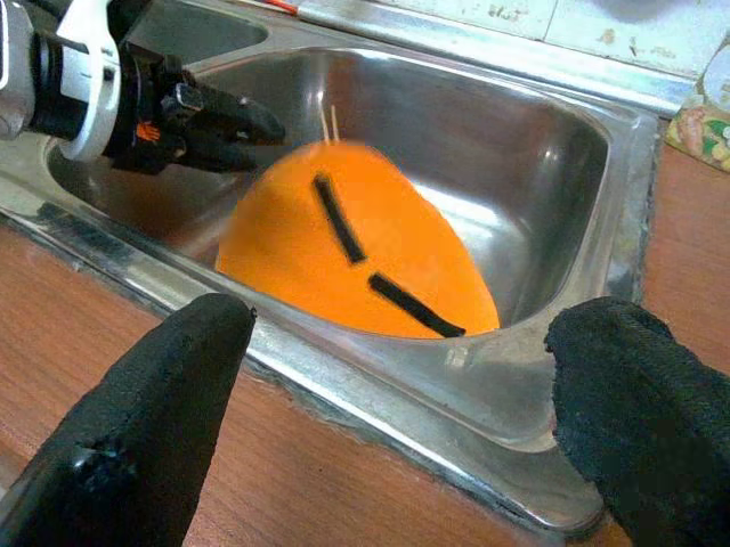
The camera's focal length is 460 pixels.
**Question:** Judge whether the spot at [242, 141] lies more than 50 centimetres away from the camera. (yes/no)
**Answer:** No

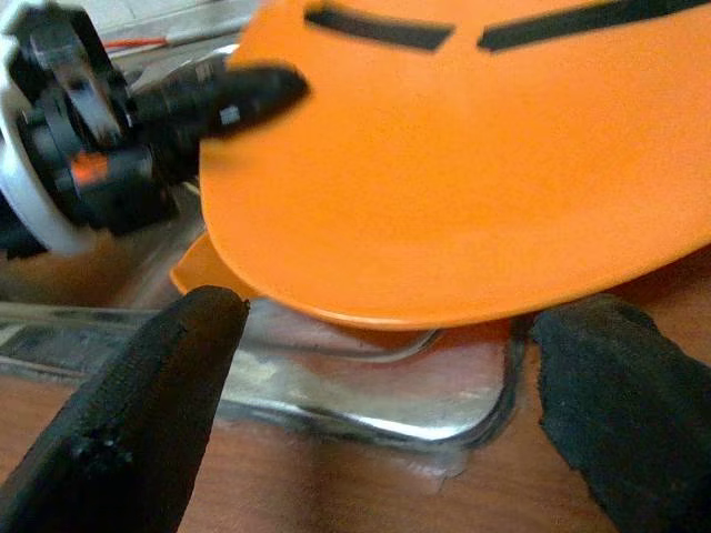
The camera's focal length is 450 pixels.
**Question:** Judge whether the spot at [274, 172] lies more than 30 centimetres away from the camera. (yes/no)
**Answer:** No

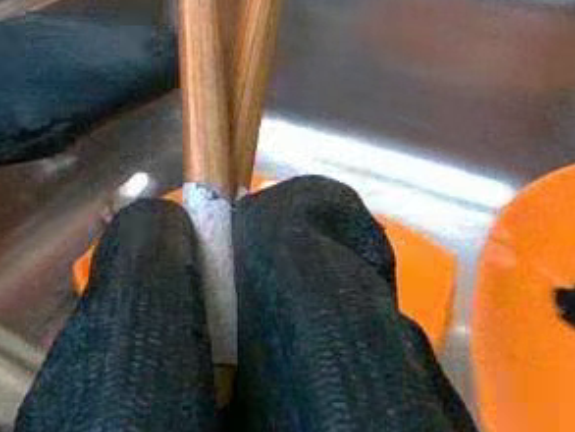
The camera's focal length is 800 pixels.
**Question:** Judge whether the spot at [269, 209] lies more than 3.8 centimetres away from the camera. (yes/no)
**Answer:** Yes

